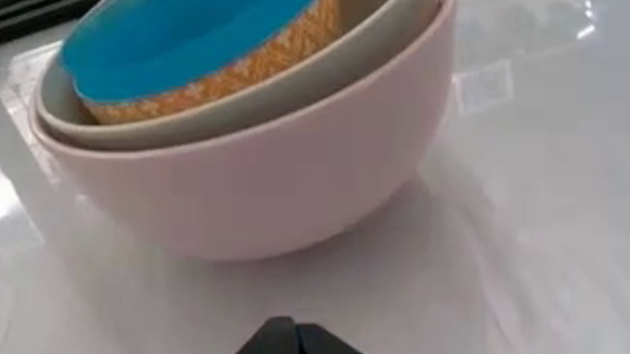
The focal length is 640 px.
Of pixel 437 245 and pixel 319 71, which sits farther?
pixel 437 245

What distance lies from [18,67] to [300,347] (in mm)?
651

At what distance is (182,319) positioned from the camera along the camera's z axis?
28.0 cm

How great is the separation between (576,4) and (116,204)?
349 millimetres

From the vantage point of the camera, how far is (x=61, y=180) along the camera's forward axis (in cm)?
41.6

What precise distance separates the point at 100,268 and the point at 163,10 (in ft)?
0.452

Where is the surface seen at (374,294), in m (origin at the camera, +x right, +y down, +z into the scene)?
(0.024, 0.050, 0.269)

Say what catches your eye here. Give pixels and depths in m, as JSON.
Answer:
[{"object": "light blue bowl", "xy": [192, 0], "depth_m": 0.324}]

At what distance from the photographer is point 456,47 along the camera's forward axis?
1.449 ft

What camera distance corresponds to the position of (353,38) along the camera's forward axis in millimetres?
214

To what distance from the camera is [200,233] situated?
235 millimetres

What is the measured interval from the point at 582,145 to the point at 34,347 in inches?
11.05

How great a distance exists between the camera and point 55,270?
334 mm

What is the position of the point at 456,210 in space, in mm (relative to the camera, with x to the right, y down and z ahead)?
(64, 16, 304)

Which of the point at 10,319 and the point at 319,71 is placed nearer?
the point at 319,71

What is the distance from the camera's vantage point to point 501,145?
338 millimetres

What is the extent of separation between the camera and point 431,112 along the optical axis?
249mm

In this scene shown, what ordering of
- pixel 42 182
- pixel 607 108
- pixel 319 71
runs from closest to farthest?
pixel 319 71, pixel 607 108, pixel 42 182
